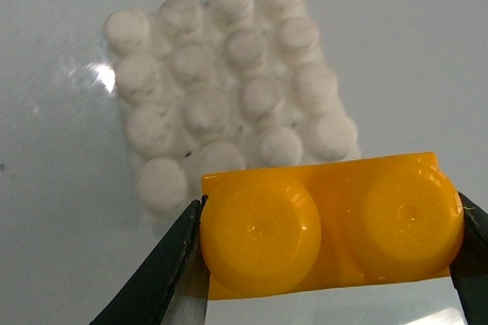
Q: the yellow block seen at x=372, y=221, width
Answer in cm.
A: about 2.8 cm
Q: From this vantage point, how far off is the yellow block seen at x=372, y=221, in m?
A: about 0.091 m
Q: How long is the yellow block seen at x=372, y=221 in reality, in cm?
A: about 5.5 cm
